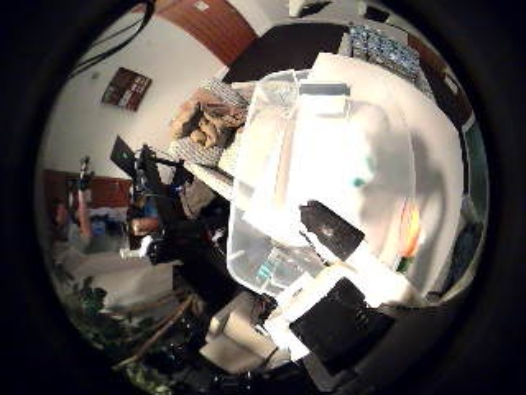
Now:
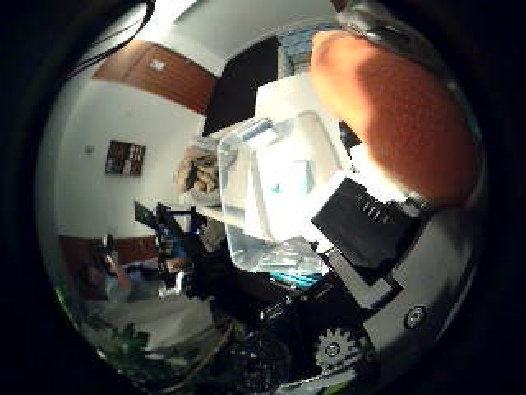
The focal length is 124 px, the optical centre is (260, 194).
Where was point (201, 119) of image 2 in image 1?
[223, 68]
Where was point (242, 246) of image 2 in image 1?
[243, 244]
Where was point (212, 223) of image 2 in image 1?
[199, 184]
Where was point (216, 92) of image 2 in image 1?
[249, 49]
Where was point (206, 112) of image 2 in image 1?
[232, 64]
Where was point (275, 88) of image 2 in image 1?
[339, 61]
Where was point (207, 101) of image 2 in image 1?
[238, 54]
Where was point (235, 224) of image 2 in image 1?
[244, 211]
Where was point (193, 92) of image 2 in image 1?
[226, 41]
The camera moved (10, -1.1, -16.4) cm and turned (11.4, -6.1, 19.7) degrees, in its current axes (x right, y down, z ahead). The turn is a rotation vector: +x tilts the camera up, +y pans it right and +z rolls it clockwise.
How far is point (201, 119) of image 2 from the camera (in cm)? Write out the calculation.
Same point in image 1: (223, 68)
Lens distortion: too large to triangulate
Depth ≈ 240.9 cm
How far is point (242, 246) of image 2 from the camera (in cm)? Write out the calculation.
Same point in image 1: (243, 244)
Lens distortion: small
Corrected for the turn = (243, 244) rotated by (-11.4, 6.1, -19.7) degrees = (279, 276)
Disparity in x = 279 − 242 = 37 px
Pixels from centre = 279 − 260 = 19 px
Depth = (focal length × move right − pixels from centre × move ahead) / disparity = (124 × 10 − 19 × (-16.4)) / 37 = (1240 − (-311.6)) / 37 = 1551.6 / 37 = 41.9 cm
